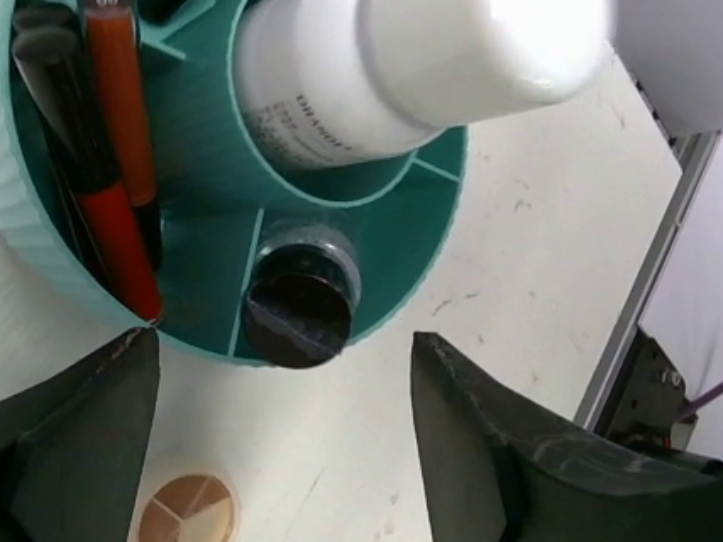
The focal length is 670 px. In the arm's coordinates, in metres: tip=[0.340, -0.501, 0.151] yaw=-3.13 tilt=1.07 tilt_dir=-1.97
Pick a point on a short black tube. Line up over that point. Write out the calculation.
Short black tube: pixel (298, 302)
Spot straight below the gripper: (204, 337)
Gap right in the picture ≈ 0.018 m
Gap up in the picture ≈ 0.010 m
Picture right, in the arm's axes = (cos(yaw), sin(yaw)) = (cos(-3.13), sin(-3.13)) = (-1.000, -0.012)
Picture up, in the arm's axes = (-sin(yaw), cos(yaw)) = (0.012, -1.000)
Move = gap right × picture right + gap up × picture up = 0.018 × (-1.000, -0.012) + 0.010 × (0.012, -1.000) = (-0.018, -0.010) m
Goal = tip + move = (0.340, -0.501) + (-0.018, -0.010) = (0.322, -0.511) m
Distance to move = √((-0.018)² + (-0.010)²) = 0.021 m
Lined up before the move (within 0.02 m)? 0.021 ≥ 0.02, so no
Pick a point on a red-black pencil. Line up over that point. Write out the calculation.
Red-black pencil: pixel (121, 246)
Spot straight below the gripper: (204, 337)
Gap right in the picture ≈ -0.019 m
Gap up in the picture ≈ 0.024 m
Picture right, in the arm's axes = (cos(yaw), sin(yaw)) = (cos(-3.13), sin(-3.13)) = (-1.000, -0.012)
Picture up, in the arm's axes = (-sin(yaw), cos(yaw)) = (0.012, -1.000)
Move = gap right × picture right + gap up × picture up = -0.019 × (-1.000, -0.012) + 0.024 × (0.012, -1.000) = (0.019, -0.024) m
Goal = tip + move = (0.340, -0.501) + (0.019, -0.024) = (0.359, -0.525) m
Distance to move = √(0.019² + (-0.024)²) = 0.031 m
Lined up before the move (within 0.02 m)? 0.031 ≥ 0.02, so no
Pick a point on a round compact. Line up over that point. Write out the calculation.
Round compact: pixel (187, 525)
Spot straight below the gripper: (204, 337)
Gap right in the picture ≈ 0.032 m (measured in the arm's xy plane; from this camera angle, the point appears left of the landing spot)
Gap up in the picture ≈ -0.078 m
Picture right, in the arm's axes = (cos(yaw), sin(yaw)) = (cos(-3.13), sin(-3.13)) = (-1.000, -0.012)
Picture up, in the arm's axes = (-sin(yaw), cos(yaw)) = (0.012, -1.000)
Move = gap right × picture right + gap up × picture up = 0.032 × (-1.000, -0.012) + (-0.078) × (0.012, -1.000) = (-0.033, 0.078) m
Goal = tip + move = (0.340, -0.501) + (-0.033, 0.078) = (0.307, -0.423) m
Distance to move = √((-0.033)² + 0.078²) = 0.085 m
Lined up before the move (within 0.02 m)? 0.085 ≥ 0.02, so no
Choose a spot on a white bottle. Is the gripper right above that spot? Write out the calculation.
White bottle: pixel (403, 44)
Spot straight below the gripper: (204, 337)
Gap right in the picture ≈ -0.003 m
Gap up in the picture ≈ 0.054 m
Picture right, in the arm's axes = (cos(yaw), sin(yaw)) = (cos(-3.13), sin(-3.13)) = (-1.000, -0.012)
Picture up, in the arm's axes = (-sin(yaw), cos(yaw)) = (0.012, -1.000)
Move = gap right × picture right + gap up × picture up = -0.003 × (-1.000, -0.012) + 0.054 × (0.012, -1.000) = (0.004, -0.054) m
Goal = tip + move = (0.340, -0.501) + (0.004, -0.054) = (0.344, -0.555) m
Distance to move = √(0.004² + (-0.054)²) = 0.054 m
Lined up (within 0.02 m)? 0.054 ≥ 0.02, so no
